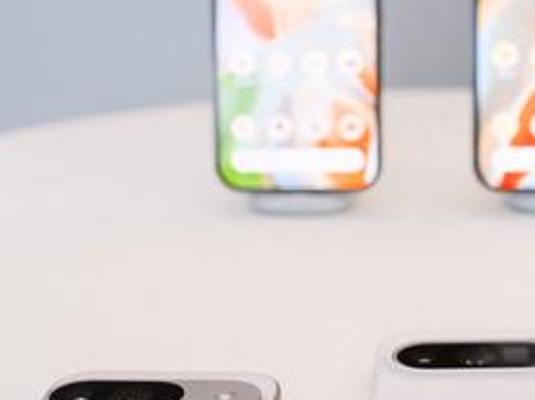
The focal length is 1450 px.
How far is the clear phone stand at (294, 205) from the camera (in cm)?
78.9
